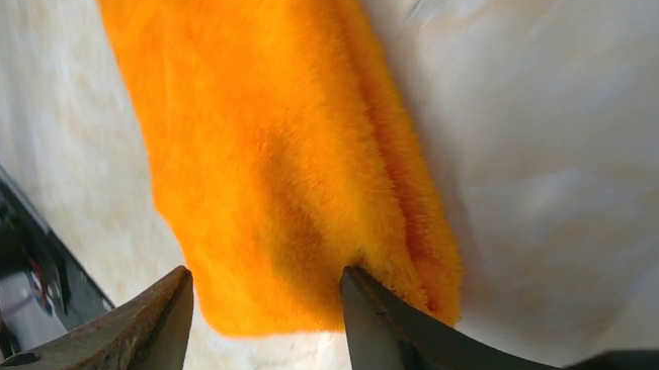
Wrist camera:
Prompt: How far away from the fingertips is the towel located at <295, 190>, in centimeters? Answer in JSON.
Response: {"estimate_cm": 3.0}

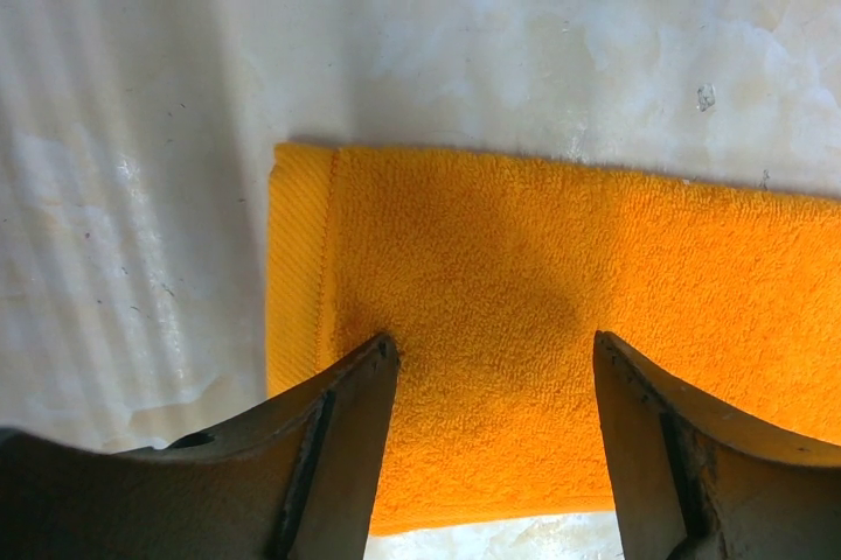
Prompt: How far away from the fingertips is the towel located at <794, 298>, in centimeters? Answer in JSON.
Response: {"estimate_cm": 11.0}

